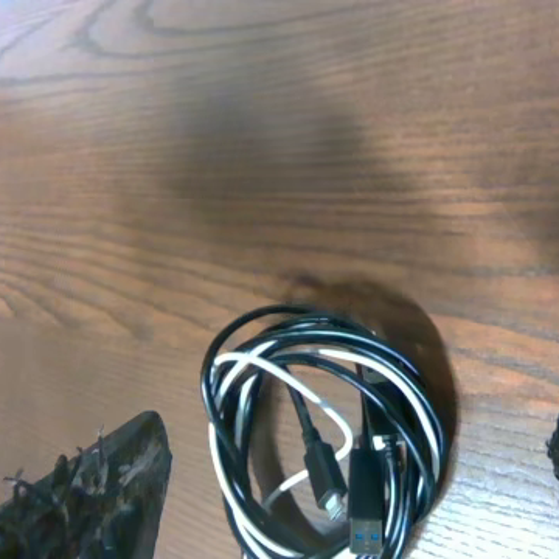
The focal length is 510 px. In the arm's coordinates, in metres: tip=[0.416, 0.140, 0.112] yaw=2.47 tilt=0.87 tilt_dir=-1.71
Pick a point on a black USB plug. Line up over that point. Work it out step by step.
Black USB plug: at (364, 458)
Where the gripper would land: (509, 443)
Gap right in the picture ≈ -0.054 m
Gap up in the picture ≈ -0.006 m
Picture right, in the arm's axes = (cos(yaw), sin(yaw)) = (cos(2.47), sin(2.47)) = (-0.783, 0.622)
Picture up, in the arm's axes = (-sin(yaw), cos(yaw)) = (-0.622, -0.783)
Move = gap right × picture right + gap up × picture up = -0.054 × (-0.783, 0.622) + (-0.006) × (-0.622, -0.783) = (0.046, -0.029) m
New position = tip + move = (0.416, 0.140) + (0.046, -0.029) = (0.462, 0.111) m
Length of the move = √(0.046² + (-0.029)²) = 0.054 m
Lined up to begin with (within 0.02 m)? 0.054 ≥ 0.02, so no
